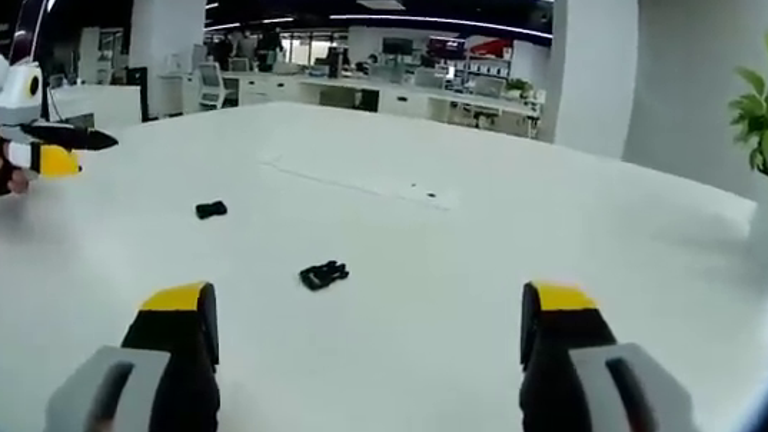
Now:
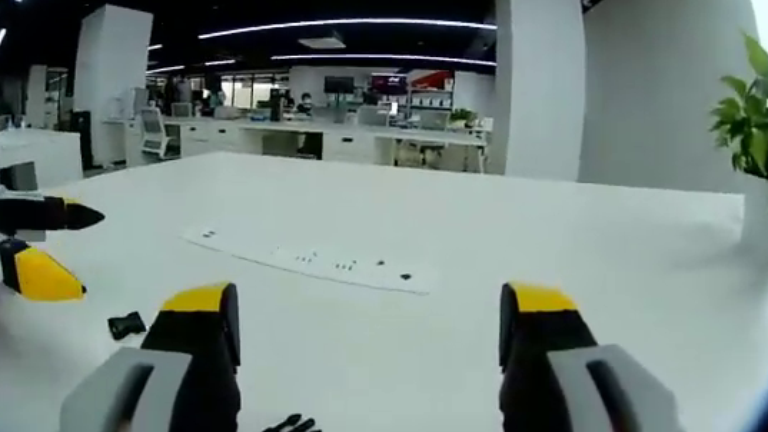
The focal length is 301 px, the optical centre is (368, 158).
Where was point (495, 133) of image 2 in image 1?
[547, 106]
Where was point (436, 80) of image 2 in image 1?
[495, 48]
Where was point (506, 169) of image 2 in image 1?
[555, 140]
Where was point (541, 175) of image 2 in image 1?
[586, 152]
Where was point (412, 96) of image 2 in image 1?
[470, 62]
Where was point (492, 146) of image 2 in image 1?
[544, 119]
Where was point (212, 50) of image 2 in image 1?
[270, 8]
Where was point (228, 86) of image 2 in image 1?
[286, 43]
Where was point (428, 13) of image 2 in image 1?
out of view
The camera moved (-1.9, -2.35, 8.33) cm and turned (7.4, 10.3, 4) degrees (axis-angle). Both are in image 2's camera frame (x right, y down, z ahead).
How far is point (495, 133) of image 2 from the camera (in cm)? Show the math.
Match in image 1: (547, 106)
Lens distortion: too large to triangulate
Depth by eye ≈ 249.8 cm
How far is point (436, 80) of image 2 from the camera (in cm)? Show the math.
Match in image 1: (495, 48)
Lens distortion: too large to triangulate
Depth by eye ≈ 479.0 cm
